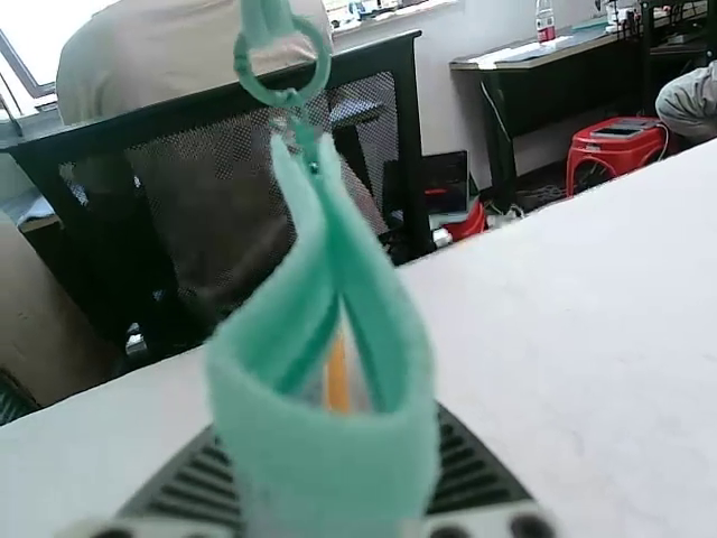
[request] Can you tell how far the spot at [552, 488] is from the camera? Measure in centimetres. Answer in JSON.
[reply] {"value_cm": 22.5}
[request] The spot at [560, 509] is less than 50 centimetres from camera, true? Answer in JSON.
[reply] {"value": true}
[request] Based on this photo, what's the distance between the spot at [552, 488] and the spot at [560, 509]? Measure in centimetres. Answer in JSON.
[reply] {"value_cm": 1.0}
